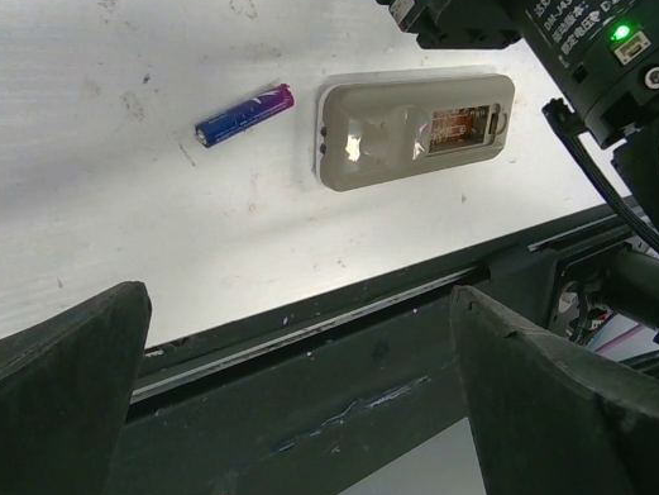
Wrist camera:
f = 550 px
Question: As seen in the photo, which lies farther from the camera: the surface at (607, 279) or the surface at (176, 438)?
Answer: the surface at (607, 279)

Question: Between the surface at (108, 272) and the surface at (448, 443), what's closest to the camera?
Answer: the surface at (108, 272)

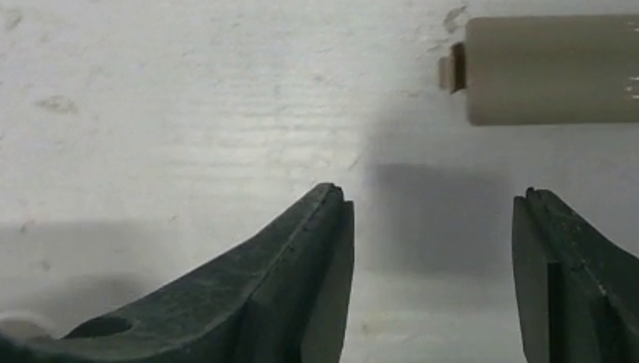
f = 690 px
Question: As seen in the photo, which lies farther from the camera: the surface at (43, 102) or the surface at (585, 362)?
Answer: the surface at (43, 102)

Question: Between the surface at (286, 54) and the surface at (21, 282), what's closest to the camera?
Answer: the surface at (286, 54)

